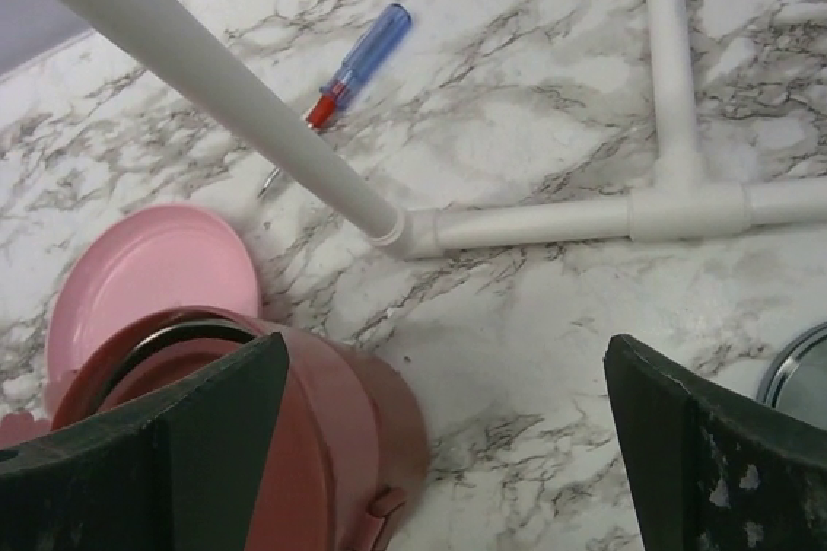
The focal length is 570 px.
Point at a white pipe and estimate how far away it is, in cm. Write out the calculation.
Position in the image: (680, 168)
Opposite edges: (650, 57), (690, 55)
Size in pixels = sqrt((690 - 650)^2 + (57 - 55)^2) = 40 px
True size ≈ 2.5 cm
Depth = focal length * true size / size in pixels = 570 * 2.5 / 40 = 35.6 cm
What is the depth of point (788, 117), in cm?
37.3
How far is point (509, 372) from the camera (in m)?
0.382
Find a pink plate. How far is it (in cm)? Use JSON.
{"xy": [174, 255], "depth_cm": 47.3}
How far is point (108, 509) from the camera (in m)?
0.077
